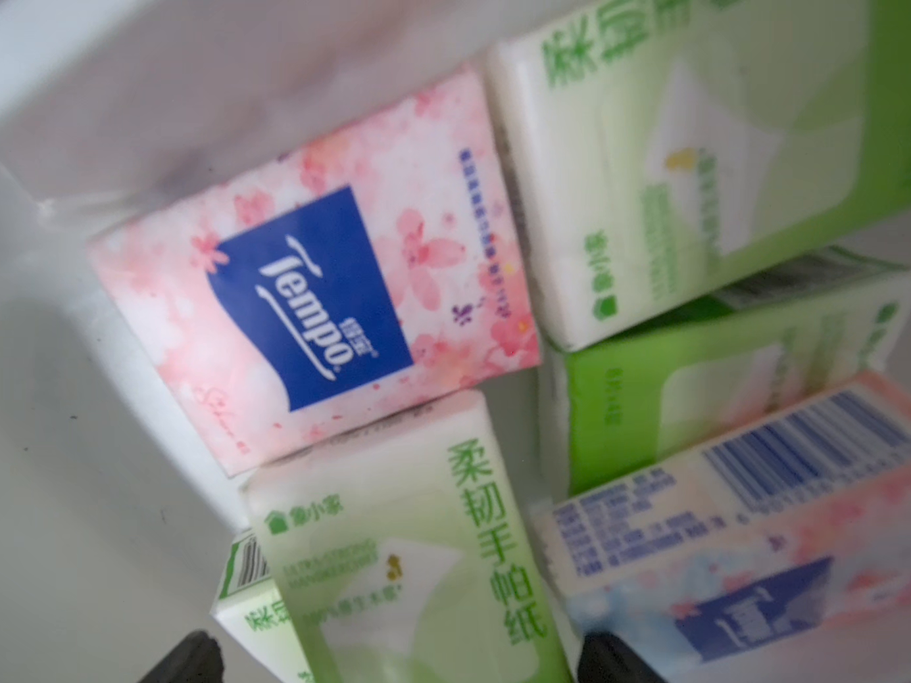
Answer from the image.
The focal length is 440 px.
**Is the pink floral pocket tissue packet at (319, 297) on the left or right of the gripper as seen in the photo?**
Left

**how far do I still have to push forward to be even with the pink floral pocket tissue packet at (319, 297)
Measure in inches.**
About 0.7 in

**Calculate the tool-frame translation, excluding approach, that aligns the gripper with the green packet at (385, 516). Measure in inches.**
Left: 0.1 in; up: 1.1 in

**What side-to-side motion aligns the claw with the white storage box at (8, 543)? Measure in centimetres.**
Left: 9.7 cm

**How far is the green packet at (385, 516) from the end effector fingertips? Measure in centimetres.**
About 3.0 cm

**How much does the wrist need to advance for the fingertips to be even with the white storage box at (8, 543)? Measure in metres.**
About 0.019 m

